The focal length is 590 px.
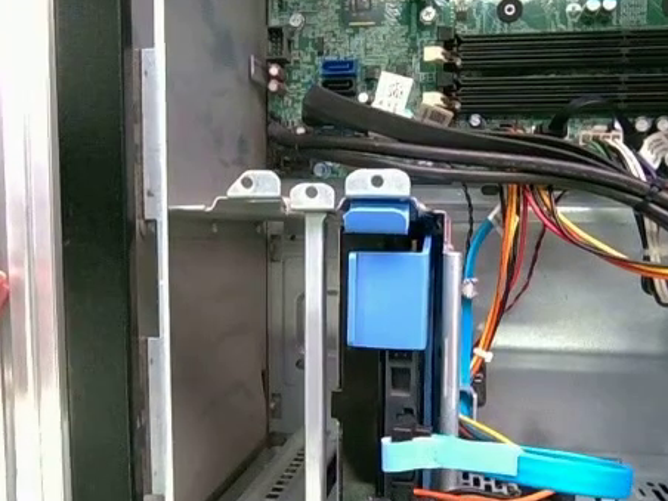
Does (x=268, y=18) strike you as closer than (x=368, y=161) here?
No

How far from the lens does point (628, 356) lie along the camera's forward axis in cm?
28.9

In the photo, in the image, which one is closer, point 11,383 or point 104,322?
point 104,322

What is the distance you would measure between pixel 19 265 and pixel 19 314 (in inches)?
1.18

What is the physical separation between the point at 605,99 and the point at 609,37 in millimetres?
30

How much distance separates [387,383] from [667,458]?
0.212 metres

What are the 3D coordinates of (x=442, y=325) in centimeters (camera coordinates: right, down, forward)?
(3.1, 2.1, 16.3)

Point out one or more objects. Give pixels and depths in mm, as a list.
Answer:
- drive cage (265, 197): 167 mm

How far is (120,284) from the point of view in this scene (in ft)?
0.508

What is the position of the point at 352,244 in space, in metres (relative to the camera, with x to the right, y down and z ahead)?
(0.005, -0.001, 0.159)

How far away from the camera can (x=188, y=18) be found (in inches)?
8.94

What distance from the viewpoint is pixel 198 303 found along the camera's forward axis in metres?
0.235

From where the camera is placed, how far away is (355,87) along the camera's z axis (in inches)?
11.57

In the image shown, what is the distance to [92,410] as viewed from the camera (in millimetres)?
157

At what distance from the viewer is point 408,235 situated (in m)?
0.160

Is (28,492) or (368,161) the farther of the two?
(28,492)

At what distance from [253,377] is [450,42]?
7.35 inches

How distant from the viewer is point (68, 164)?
0.157 meters
